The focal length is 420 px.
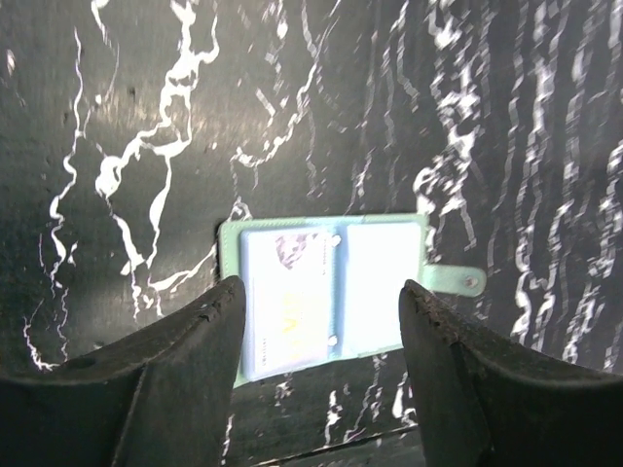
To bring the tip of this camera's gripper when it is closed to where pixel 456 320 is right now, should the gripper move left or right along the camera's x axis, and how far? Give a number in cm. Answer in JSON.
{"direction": "right", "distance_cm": 3.2}

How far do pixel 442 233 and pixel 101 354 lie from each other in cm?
29.7

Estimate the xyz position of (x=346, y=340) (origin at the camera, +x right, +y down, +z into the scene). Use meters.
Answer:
(0.025, 0.075, 0.294)

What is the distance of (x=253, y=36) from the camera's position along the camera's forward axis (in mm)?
246

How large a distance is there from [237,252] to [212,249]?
0.047 ft

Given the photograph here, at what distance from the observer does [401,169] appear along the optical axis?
0.31 m

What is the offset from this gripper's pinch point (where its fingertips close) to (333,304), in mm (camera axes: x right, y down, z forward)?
(12, 29, 135)

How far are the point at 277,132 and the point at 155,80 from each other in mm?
74

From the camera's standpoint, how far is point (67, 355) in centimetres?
22.1

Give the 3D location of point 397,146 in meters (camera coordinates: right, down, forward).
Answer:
(0.063, -0.064, 0.306)

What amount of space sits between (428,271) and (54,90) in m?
0.27

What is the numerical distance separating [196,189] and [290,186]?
5.9 centimetres

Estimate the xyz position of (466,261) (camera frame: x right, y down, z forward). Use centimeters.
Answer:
(13.4, 2.4, 35.8)

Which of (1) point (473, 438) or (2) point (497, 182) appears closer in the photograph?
(1) point (473, 438)

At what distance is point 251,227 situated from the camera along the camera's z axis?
10.06 inches

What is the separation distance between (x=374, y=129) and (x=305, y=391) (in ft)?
0.62

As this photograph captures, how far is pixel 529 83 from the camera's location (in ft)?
1.21

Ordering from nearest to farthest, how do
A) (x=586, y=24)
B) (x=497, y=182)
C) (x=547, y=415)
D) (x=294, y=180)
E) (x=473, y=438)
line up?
(x=547, y=415)
(x=473, y=438)
(x=294, y=180)
(x=497, y=182)
(x=586, y=24)

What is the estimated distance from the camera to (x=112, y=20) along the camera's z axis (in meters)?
0.21

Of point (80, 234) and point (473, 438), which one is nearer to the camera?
point (473, 438)

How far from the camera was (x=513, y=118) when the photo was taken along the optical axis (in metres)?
0.36

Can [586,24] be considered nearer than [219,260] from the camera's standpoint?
No

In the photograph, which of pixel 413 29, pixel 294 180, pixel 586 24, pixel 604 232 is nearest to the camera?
pixel 294 180

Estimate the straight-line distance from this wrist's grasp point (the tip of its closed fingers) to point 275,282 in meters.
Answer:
0.11

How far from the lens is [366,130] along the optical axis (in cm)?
29.1

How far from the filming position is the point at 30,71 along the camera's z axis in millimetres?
199

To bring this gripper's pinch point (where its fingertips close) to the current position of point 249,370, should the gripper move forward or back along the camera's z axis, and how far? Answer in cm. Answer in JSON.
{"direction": "forward", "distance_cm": 10.8}
